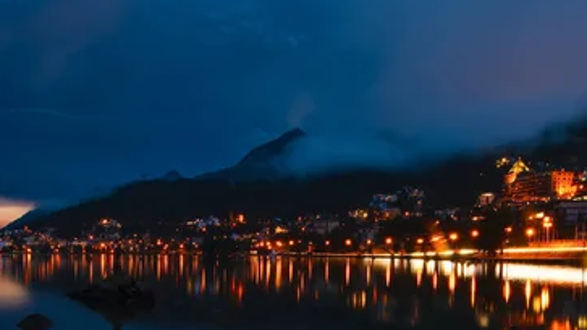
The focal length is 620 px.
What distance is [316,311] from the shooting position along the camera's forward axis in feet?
157

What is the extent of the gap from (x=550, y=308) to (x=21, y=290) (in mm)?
57462

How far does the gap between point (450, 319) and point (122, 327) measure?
72.5 feet

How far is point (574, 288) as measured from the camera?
65.1 metres

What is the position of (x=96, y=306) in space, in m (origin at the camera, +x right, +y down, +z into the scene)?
(-17.45, 12.55, 54.40)

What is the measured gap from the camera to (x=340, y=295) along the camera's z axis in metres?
60.9

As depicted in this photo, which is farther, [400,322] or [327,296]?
[327,296]

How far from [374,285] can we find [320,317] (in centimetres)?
2982

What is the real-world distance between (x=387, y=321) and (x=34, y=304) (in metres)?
33.6

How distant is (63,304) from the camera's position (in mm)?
56369

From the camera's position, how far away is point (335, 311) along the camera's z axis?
4756 cm

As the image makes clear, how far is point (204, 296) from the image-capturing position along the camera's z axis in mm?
61304

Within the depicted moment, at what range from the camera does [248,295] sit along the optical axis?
205 ft

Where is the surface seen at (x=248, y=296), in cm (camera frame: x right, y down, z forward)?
(-446, 1297, 6082)

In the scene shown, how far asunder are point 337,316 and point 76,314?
68.1 ft

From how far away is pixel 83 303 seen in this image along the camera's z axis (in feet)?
189

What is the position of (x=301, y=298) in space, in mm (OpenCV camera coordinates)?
(736, 12582, 58466)

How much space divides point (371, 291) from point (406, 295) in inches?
196

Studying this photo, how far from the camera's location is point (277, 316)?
45.2 meters
